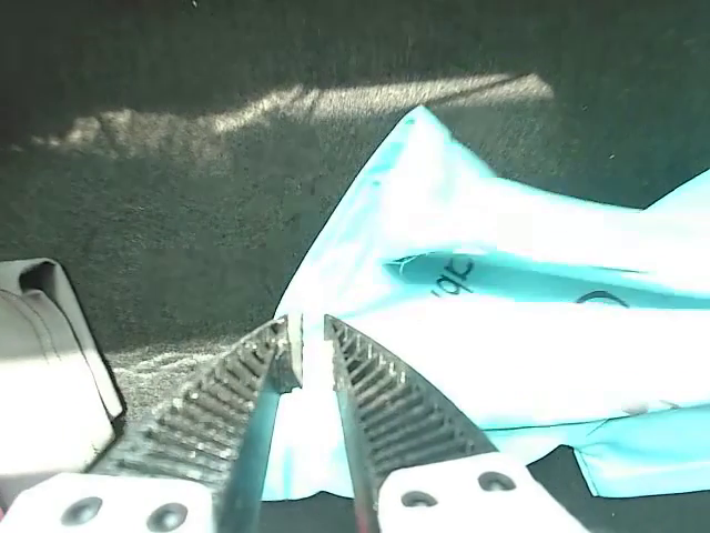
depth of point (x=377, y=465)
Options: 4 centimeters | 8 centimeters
8 centimeters
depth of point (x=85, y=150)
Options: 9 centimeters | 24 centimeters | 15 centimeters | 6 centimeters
24 centimeters
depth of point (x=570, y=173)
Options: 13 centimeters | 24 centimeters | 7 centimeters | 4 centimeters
24 centimeters
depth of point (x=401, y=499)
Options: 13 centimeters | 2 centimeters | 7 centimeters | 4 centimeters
7 centimeters
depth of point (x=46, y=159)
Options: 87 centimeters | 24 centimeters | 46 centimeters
24 centimeters
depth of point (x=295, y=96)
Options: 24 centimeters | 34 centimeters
24 centimeters
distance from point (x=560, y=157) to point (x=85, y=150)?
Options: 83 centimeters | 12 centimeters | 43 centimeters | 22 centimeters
22 centimeters
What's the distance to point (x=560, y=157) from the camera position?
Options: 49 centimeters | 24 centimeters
24 centimeters
